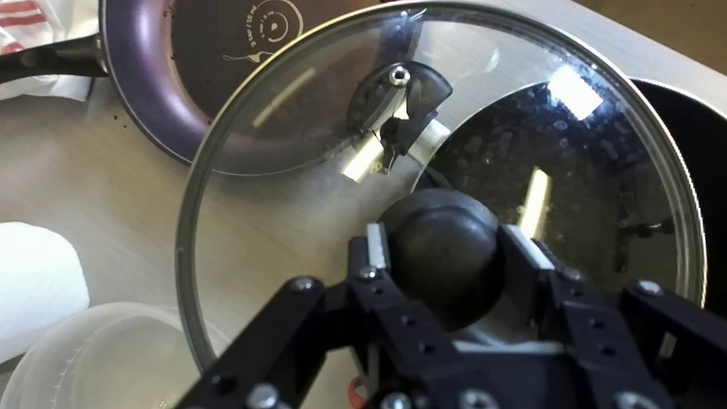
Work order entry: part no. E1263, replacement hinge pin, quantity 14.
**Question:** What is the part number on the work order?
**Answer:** The part number is E1263.

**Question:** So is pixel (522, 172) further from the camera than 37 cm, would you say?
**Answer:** nope

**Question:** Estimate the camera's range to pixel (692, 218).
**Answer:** 20.9 cm

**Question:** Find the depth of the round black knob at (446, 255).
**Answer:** 15.2 cm

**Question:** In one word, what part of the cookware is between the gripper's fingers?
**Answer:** Knob

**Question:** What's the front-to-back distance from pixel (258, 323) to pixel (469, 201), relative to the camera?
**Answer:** 6.7 cm

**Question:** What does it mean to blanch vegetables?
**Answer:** Boil briefly, then cool in ice water

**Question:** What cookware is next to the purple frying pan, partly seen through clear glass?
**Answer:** A black pot

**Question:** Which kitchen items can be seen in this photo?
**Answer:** Glass lid, frying pan, black pot, plastic tub

